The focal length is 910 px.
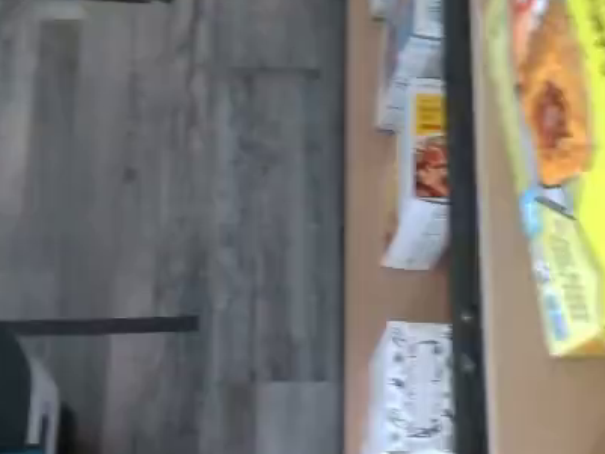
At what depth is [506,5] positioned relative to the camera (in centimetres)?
37.2

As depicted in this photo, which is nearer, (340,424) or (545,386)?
(545,386)

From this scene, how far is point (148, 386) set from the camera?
106.2 centimetres

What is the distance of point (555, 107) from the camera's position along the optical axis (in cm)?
32.1

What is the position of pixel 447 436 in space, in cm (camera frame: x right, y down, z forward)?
(12.8, 18.5, 79.3)

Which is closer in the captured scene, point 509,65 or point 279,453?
point 509,65

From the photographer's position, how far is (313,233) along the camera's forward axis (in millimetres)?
1145

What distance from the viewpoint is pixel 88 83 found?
1.219 metres

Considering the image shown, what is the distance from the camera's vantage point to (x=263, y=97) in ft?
3.994

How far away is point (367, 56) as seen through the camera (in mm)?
1170

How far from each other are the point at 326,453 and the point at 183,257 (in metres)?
0.297

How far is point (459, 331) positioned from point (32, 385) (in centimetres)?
44.2

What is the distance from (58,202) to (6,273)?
0.108 m

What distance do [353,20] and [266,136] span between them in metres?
0.187

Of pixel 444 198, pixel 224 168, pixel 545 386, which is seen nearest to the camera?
pixel 545 386

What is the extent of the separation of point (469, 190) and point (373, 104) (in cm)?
75.7

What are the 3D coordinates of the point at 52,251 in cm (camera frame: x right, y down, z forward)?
(-30.6, 3.0, 112.5)

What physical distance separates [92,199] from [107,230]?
4.6 centimetres

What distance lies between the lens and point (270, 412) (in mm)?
1056

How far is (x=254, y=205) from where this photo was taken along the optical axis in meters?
1.156

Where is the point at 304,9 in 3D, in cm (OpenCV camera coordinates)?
(0.3, -29.9, 127.4)

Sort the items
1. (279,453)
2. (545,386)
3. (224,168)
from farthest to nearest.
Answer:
(224,168)
(279,453)
(545,386)

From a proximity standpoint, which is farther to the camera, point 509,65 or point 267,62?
point 267,62
